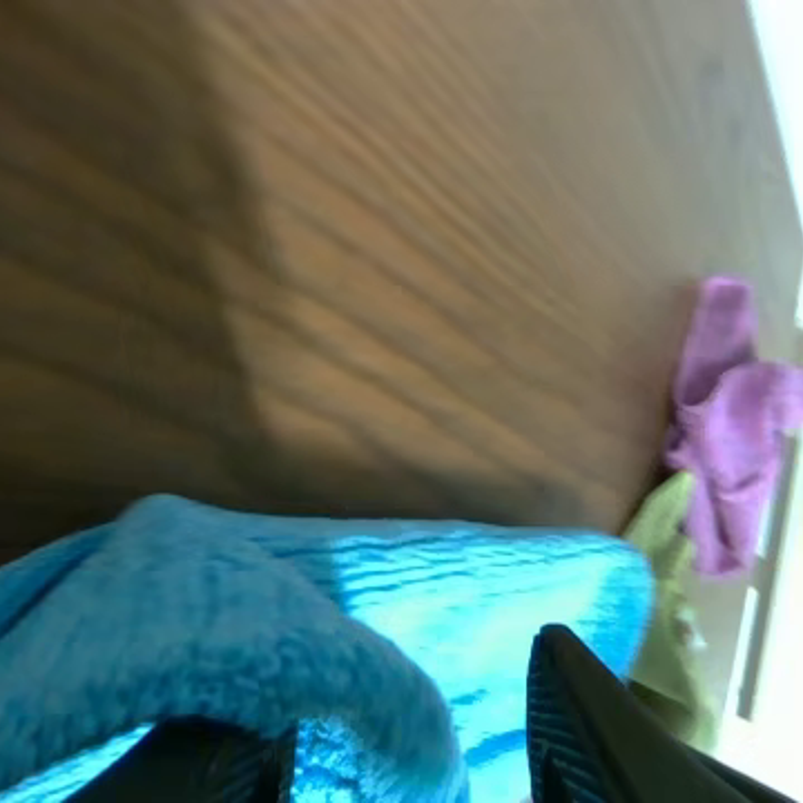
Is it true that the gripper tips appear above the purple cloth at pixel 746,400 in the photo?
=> no
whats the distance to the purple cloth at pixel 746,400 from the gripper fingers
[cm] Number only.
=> 41.2
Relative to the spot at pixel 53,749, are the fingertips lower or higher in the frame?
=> higher
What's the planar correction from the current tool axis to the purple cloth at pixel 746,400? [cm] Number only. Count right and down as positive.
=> 21.0, 12.3
